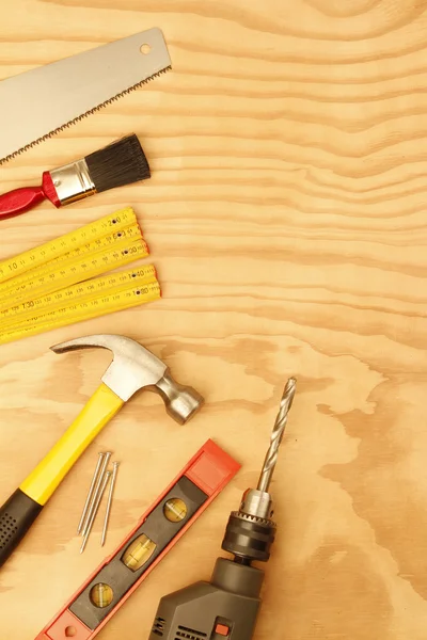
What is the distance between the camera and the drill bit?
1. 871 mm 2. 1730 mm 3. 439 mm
1. 871 mm
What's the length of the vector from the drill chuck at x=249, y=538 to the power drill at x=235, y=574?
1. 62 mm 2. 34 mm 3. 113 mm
2. 34 mm
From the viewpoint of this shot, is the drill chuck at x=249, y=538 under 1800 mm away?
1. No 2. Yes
2. Yes
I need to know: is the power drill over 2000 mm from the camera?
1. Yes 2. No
2. No
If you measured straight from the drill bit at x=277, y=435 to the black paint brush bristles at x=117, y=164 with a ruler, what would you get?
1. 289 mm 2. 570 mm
1. 289 mm
